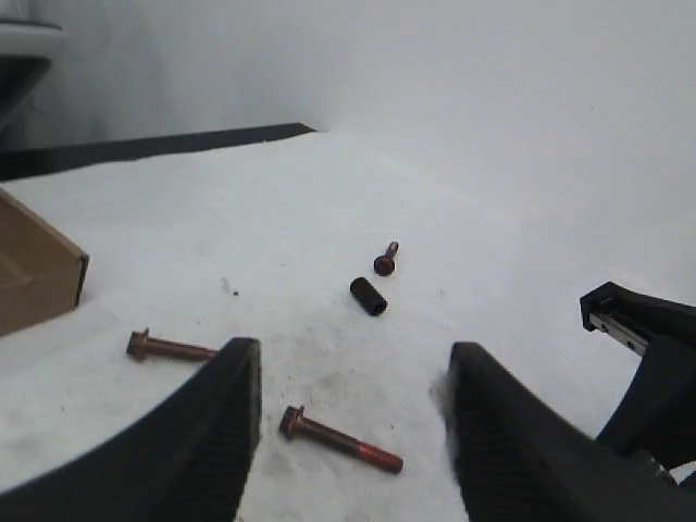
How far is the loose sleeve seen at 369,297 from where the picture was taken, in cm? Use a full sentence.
Relative to the camera, the loose sleeve seen at 369,297 sits at a depth of 44.4 centimeters.
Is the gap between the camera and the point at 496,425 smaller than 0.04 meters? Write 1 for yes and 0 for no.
0
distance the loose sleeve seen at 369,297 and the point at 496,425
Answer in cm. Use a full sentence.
The Euclidean distance from the loose sleeve seen at 369,297 to the point at 496,425 measures 35.2 centimeters.
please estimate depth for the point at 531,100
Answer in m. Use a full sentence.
The point at 531,100 lies at roughly 0.674 meters from the camera.
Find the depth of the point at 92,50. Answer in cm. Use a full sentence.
The camera sees the point at 92,50 at a depth of 109.8 centimeters.
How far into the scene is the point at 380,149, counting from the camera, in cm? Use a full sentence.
The range from the camera to the point at 380,149 is 81.1 centimeters.
